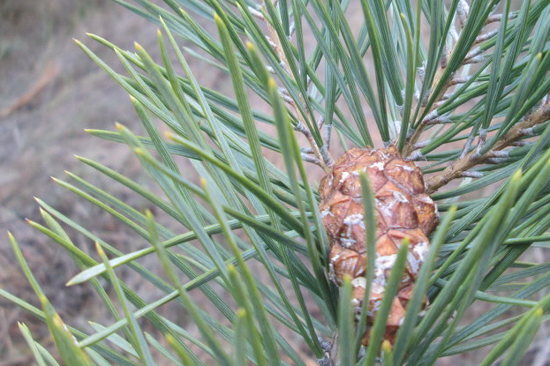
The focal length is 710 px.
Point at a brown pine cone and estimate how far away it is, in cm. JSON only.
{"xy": [389, 230], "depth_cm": 14.0}
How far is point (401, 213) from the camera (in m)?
0.142
